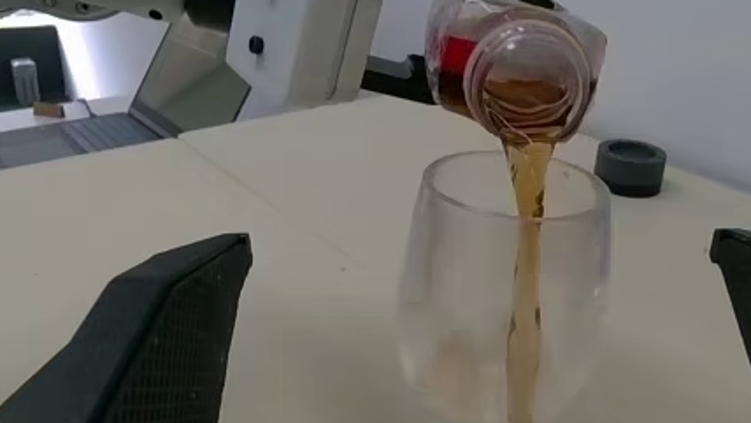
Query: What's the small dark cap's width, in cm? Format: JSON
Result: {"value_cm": 6.4}
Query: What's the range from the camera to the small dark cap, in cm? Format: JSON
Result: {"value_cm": 65.5}
